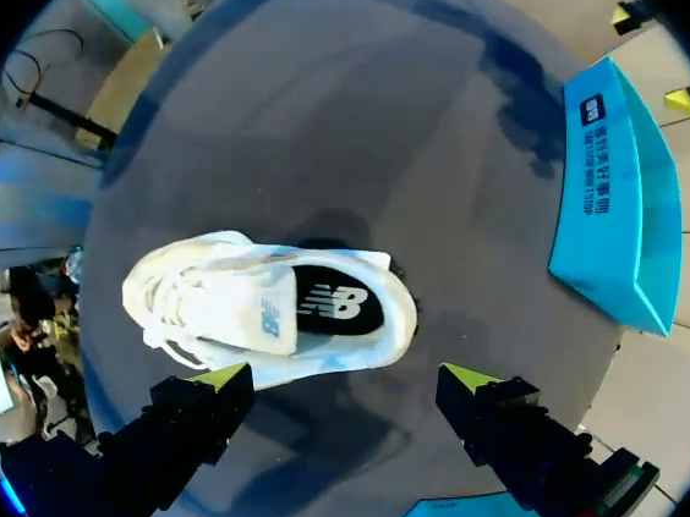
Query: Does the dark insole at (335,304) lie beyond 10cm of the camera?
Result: Yep.
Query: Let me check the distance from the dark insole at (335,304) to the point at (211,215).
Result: 16.7cm.
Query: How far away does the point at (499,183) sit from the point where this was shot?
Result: 25.9cm.
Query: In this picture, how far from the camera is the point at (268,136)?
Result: 25.1cm.
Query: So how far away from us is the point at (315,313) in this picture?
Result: 21.6cm.
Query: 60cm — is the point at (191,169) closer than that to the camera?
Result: Yep.
